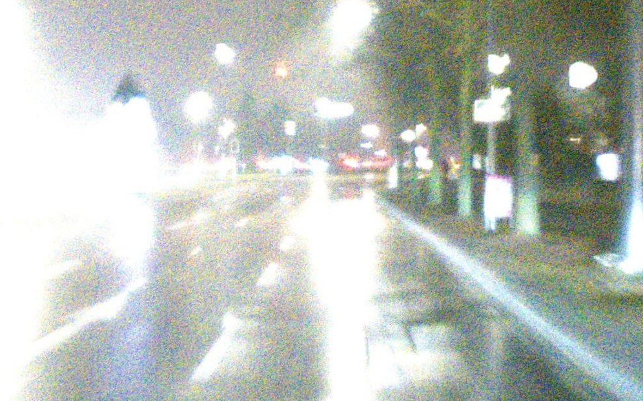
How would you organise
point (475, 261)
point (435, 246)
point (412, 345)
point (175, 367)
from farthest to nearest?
point (435, 246)
point (475, 261)
point (412, 345)
point (175, 367)

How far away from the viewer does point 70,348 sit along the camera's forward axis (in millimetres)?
9182

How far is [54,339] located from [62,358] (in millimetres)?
820

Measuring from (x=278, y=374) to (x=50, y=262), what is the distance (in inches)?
388

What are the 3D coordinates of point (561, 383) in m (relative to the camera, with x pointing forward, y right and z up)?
(7.80, 1.81, -1.31)

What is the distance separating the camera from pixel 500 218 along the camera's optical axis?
2320cm

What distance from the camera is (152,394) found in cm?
732

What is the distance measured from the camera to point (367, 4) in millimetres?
35973

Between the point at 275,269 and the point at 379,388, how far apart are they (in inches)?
339

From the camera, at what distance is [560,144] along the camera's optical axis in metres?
41.0

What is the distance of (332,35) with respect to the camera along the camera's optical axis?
132ft

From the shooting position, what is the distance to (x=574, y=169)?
3864cm

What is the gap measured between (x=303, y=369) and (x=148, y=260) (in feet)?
33.1

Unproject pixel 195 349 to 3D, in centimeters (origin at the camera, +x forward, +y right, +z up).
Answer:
(912, -108, -123)

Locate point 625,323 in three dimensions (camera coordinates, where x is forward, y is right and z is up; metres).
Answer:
(9.24, 2.71, -1.05)

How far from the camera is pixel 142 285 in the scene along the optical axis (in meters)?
13.7

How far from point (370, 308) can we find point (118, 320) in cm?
281

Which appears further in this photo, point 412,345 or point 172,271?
point 172,271

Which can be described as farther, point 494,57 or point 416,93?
point 416,93

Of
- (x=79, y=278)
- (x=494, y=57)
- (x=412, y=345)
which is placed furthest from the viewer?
(x=494, y=57)

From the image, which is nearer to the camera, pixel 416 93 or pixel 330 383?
pixel 330 383

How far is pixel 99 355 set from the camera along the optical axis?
8.90 metres

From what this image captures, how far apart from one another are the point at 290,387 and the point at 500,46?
16649 mm
